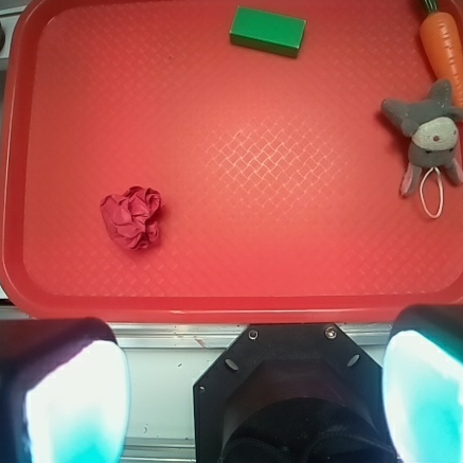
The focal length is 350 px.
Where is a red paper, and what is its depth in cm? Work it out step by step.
Location: (131, 217)
Opposite edges: (130, 188), (130, 249)
Span in the image = 249 - 188 = 61 px
True span: about 5.4 cm
Depth = focal length * true span / span in the image = 350 * 5.4 / 61 = 31.0 cm
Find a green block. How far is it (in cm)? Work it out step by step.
Location: (268, 31)
Opposite edges: (233, 23), (302, 39)
Span in the image = sqrt((302 - 233)^2 + (39 - 23)^2) = 71 px
True span: about 6.8 cm
Depth = focal length * true span / span in the image = 350 * 6.8 / 71 = 33.5 cm
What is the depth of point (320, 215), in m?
0.320
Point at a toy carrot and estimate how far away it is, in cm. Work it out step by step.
Location: (443, 42)
Opposite edges: (424, 50), (460, 41)
Span in the image = sqrt((460 - 424)^2 + (50 - 41)^2) = 37 px
True span: about 3.4 cm
Depth = focal length * true span / span in the image = 350 * 3.4 / 37 = 32.2 cm
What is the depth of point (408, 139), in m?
0.322
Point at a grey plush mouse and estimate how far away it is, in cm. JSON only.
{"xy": [429, 137], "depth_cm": 28.7}
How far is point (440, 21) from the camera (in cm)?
31.2
